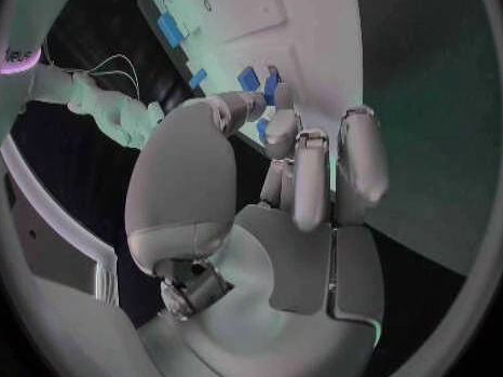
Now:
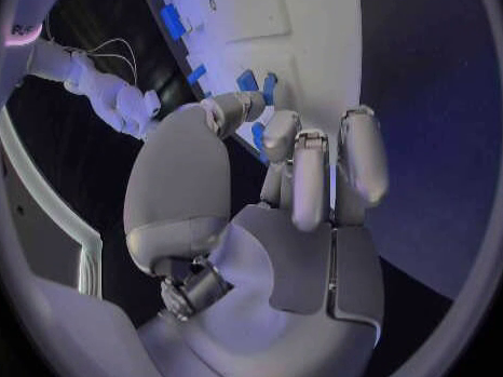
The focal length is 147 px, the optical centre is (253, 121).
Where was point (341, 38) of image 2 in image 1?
[338, 19]
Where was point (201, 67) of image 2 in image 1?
[201, 71]
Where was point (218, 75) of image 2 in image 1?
[219, 76]
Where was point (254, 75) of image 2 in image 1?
[254, 70]
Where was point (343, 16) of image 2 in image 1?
out of view
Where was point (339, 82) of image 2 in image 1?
[340, 65]
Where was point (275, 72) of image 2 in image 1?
[275, 64]
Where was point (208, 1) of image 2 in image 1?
[203, 3]
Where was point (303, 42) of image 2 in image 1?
[301, 29]
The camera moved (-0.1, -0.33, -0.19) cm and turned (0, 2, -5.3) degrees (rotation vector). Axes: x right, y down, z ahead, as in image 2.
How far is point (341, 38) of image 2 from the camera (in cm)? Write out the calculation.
Same point in image 1: (338, 19)
Lens distortion: too large to triangulate
Depth by eye ≈ 7.6 cm
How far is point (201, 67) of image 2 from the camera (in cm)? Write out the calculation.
Same point in image 1: (201, 71)
Lens distortion: too large to triangulate
Depth by eye ≈ 26.5 cm
